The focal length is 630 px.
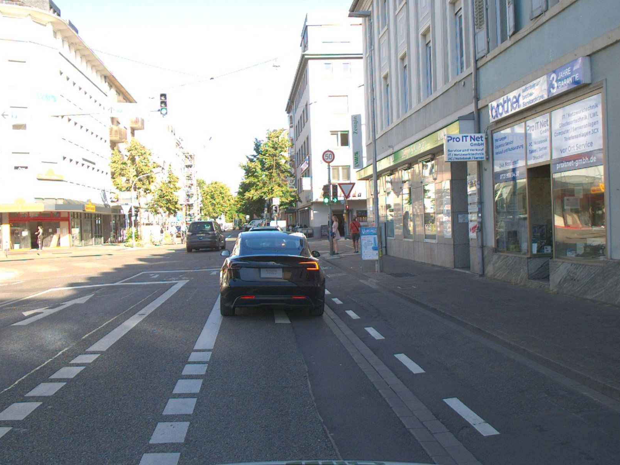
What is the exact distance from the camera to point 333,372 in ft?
22.6

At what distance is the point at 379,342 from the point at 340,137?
183 feet

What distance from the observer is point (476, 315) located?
9.60 meters

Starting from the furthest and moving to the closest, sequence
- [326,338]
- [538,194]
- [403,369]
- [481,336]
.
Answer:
[538,194] → [326,338] → [481,336] → [403,369]

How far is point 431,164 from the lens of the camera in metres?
19.0

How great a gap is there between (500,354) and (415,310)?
3.87 meters

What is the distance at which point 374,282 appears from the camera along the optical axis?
15663mm

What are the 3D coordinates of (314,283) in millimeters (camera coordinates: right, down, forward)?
(69, 792, 10204)

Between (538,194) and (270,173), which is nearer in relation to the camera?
(538,194)

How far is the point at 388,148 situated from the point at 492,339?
1808 centimetres

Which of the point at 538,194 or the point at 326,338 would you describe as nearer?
the point at 326,338

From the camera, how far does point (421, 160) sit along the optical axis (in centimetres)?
2011

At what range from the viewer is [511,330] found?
8.12m

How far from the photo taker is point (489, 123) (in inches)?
580

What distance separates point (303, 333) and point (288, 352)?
1513mm

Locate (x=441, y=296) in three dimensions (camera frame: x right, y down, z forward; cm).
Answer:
(254, 117, 1210)

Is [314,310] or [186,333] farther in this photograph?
[314,310]

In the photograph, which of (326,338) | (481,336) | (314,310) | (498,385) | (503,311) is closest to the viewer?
(498,385)

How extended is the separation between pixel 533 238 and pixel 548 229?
606mm

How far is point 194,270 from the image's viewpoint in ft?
76.4

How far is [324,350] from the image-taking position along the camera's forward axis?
318 inches

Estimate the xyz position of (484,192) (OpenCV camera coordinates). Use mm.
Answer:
(4222, -932, 15220)

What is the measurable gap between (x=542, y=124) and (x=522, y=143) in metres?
0.91
